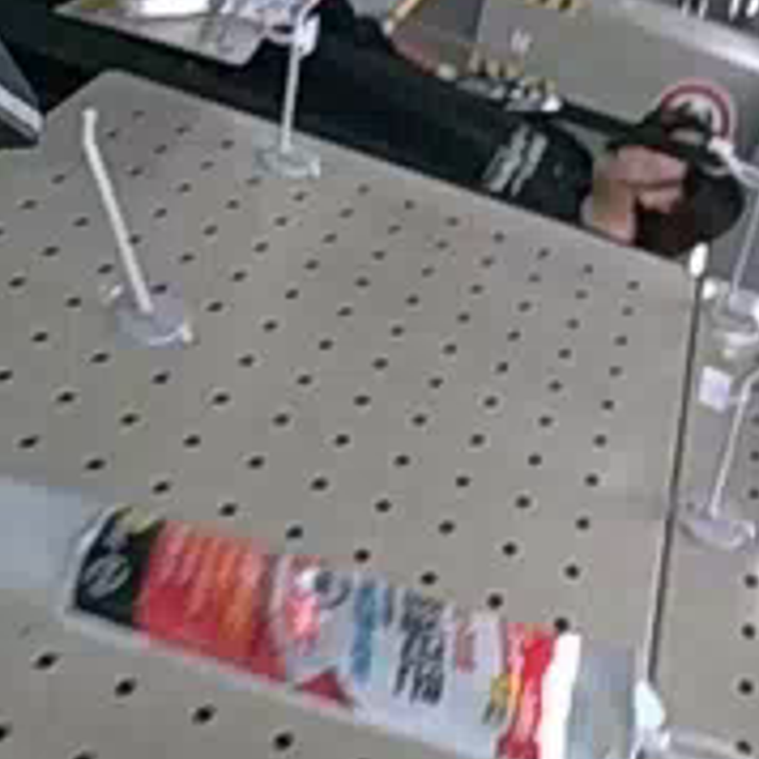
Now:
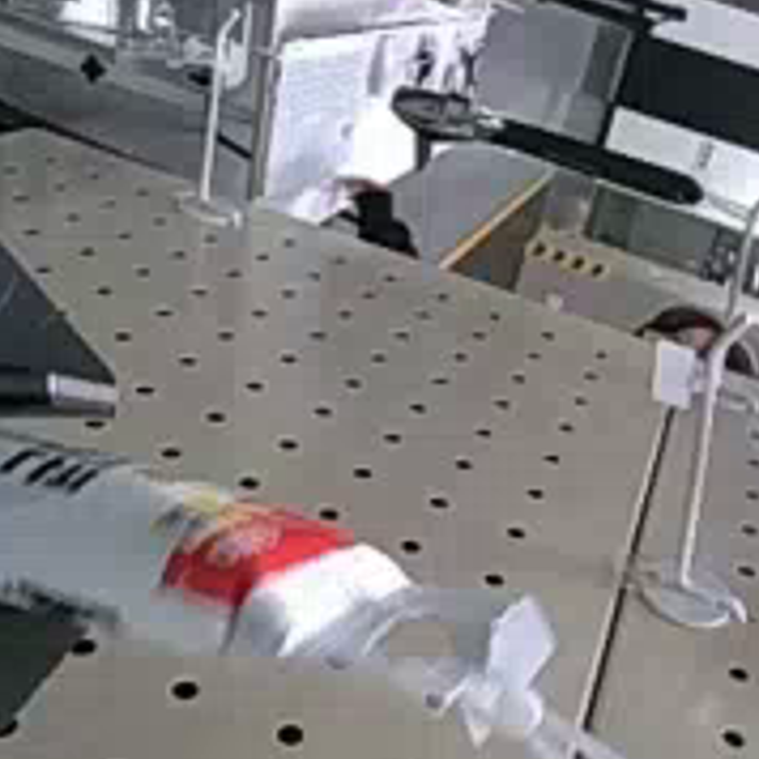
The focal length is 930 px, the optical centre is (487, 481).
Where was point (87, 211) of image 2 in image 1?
[193, 176]
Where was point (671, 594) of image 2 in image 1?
[703, 522]
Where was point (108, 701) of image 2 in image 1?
hidden
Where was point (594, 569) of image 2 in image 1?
[648, 503]
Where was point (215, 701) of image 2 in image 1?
hidden
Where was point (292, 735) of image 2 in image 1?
hidden
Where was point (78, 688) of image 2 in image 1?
hidden
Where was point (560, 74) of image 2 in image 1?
out of view
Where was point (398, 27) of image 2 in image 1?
out of view
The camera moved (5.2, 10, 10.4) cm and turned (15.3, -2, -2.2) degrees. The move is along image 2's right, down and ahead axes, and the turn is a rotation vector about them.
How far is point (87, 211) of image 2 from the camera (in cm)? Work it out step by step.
Same point in image 1: (193, 176)
Lens distortion: small
With the camera's turn undone = (193, 176) rotated by (-15.3, 2, 2.2) degrees = (249, 427)
Shift in y = 427 − 211 = 216 px
Pixels from centre = 427 − 481 = -54 px
Depth = (focal length × move down − pixels from centre × move ahead) / shift = (930 × 10 − (-54) × 10.4) / 216 = (9300 − (-561.6)) / 216 = 9861.6 / 216 = 45.7 cm
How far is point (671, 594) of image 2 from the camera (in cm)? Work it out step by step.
Same point in image 1: (703, 522)
Lens distortion: small
With the camera's turn undone = (703, 522) rotated by (-15.3, 2, 2.2) degrees = (743, 791)
Shift in y = 791 − 594 = 197 px
Pixels from centre = 791 − 481 = 310 px
Depth = (focal length × move down − pixels from centre × move ahead) / shift = (930 × 10 − 310 × 10.4) / 197 = (9300 − 3224) / 197 = 6076 / 197 = 30.8 cm
